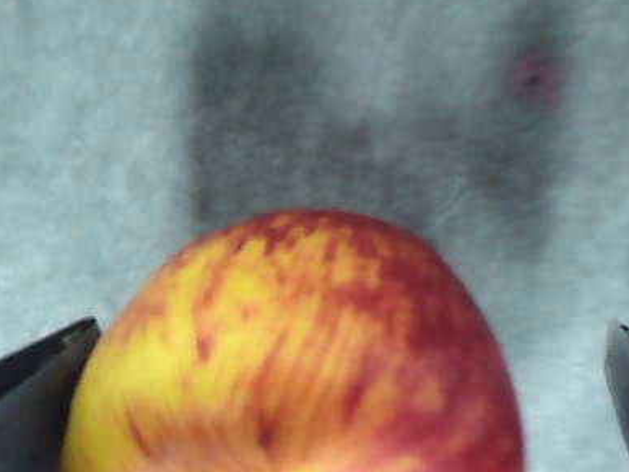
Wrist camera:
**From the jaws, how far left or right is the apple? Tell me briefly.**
0.009 m to the left, more or less.

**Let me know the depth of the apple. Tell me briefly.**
Roughly 0.092 m.

